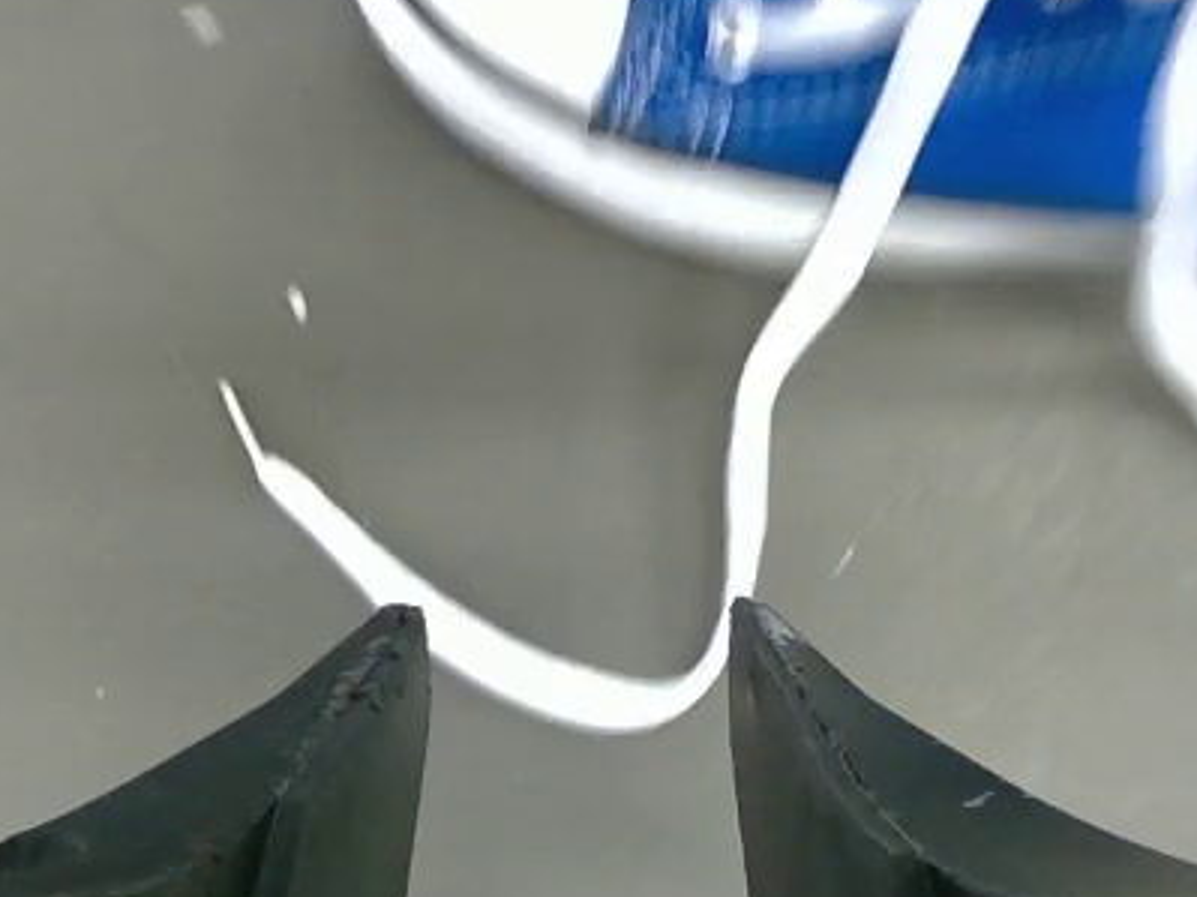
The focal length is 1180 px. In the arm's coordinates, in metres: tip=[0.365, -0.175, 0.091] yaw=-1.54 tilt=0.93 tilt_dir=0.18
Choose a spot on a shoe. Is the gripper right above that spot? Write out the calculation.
Shoe: pixel (754, 10)
Going straight down, the gripper lands at: (657, 603)
Gap right in the image ≈ 0.021 m
Gap up in the image ≈ 0.094 m
Image right, in the arm's axes = (cos(yaw), sin(yaw)) = (cos(-1.54), sin(-1.54)) = (0.031, -1.000)
Image up, in the arm's axes = (-sin(yaw), cos(yaw)) = (1.000, 0.031)
Move = gap right * image right + gap up * image up = 0.021 * (0.031, -1.000) + 0.094 * (1.000, 0.031) = (0.095, -0.018) m
Goal = tip + move = (0.365, -0.175) + (0.095, -0.018) = (0.460, -0.193) m
Distance to move = sqrt(0.095^2 + (-0.018)^2) = 0.097 m
Lined up (within 0.02 m)? 0.097 >= 0.02, so no
